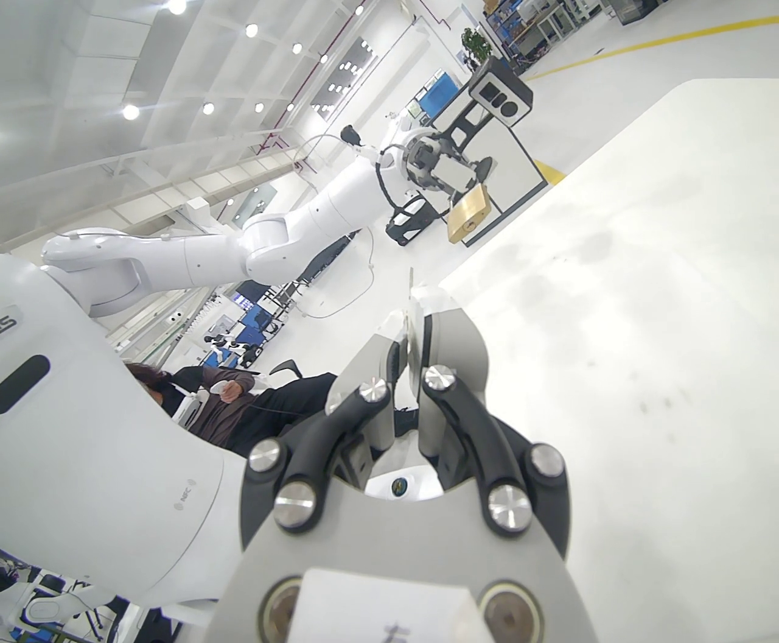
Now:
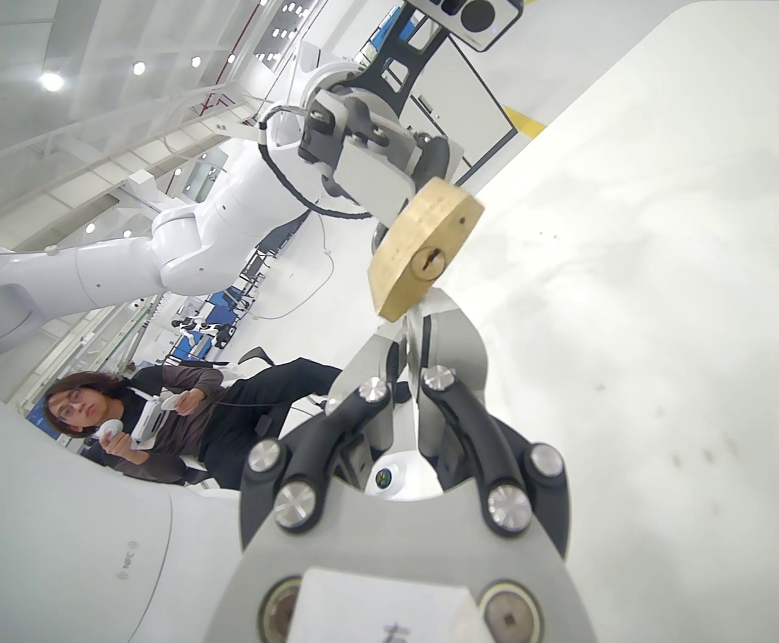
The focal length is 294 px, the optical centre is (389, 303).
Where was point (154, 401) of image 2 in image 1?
[192, 397]
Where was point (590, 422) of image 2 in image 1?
[584, 389]
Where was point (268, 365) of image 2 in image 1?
[296, 377]
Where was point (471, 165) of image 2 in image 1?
[502, 212]
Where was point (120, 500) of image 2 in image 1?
[185, 445]
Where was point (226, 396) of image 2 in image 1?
[256, 402]
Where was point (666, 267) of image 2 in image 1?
[648, 277]
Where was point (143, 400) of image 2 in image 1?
[182, 396]
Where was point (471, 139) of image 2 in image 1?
[502, 188]
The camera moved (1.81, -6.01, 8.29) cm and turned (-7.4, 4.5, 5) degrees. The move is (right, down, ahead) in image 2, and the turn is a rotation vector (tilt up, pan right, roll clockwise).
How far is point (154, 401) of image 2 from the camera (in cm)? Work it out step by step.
In image 1: (192, 397)
Lens distortion: too large to triangulate
Estimated depth ≈ 108.9 cm
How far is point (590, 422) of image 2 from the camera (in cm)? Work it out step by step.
In image 1: (584, 389)
Lens distortion: small
Without the rotation = (584, 389) rotated by (7.4, -4.5, -5) degrees = (553, 331)
Parallax in y = 331 - 422 = -91 px
Pixels from centre = 331 - 303 = 28 px
Depth = (focal length × move down - pixels from centre × move ahead) / parallax = (294 × (-6.01) - 28 × 8.29) / (-91) = (-1766.94 - 232.12) / (-91) = -1999.06 / (-91) = 22.0 cm
